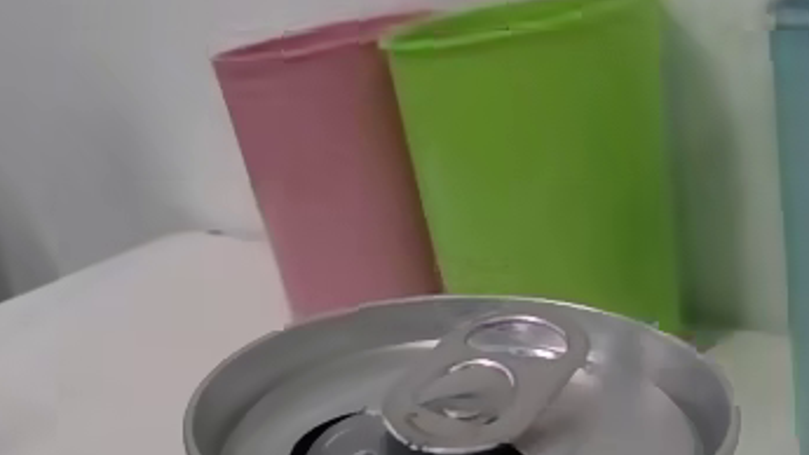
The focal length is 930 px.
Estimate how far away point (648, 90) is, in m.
0.497
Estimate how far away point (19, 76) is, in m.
1.199
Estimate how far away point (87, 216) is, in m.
1.232
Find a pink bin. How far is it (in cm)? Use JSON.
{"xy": [324, 151], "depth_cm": 57.6}
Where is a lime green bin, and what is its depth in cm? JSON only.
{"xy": [540, 146], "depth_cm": 47.9}
